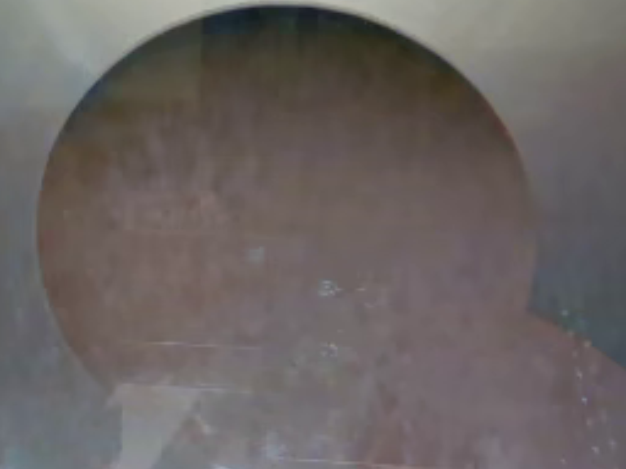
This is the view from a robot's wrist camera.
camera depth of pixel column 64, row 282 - 7.7 cm
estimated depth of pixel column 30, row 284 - 7.7 cm
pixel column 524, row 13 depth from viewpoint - 6.8 cm
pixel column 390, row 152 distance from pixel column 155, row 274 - 2.5 cm
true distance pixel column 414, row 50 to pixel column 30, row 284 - 4.3 cm
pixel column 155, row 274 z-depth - 7.7 cm
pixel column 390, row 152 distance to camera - 7.3 cm
